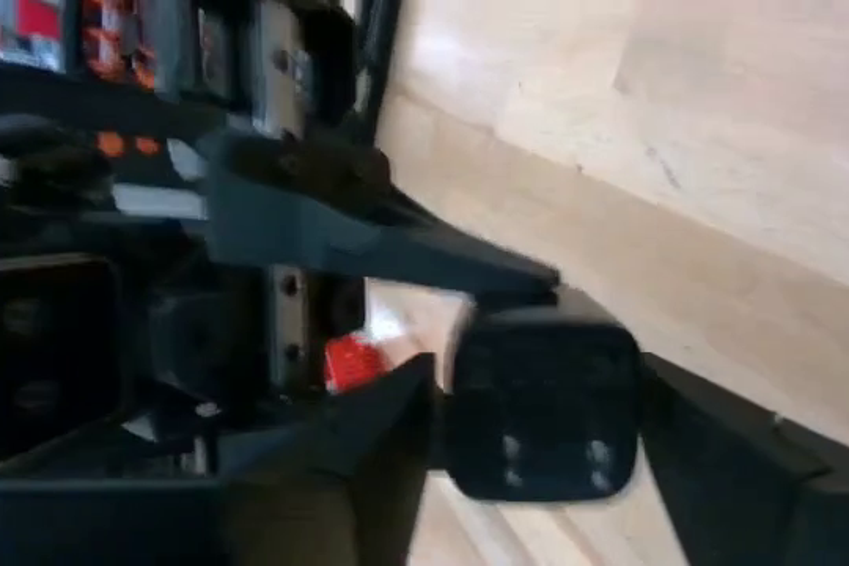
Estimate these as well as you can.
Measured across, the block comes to 3.4 cm.
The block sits 9.3 cm from the camera.
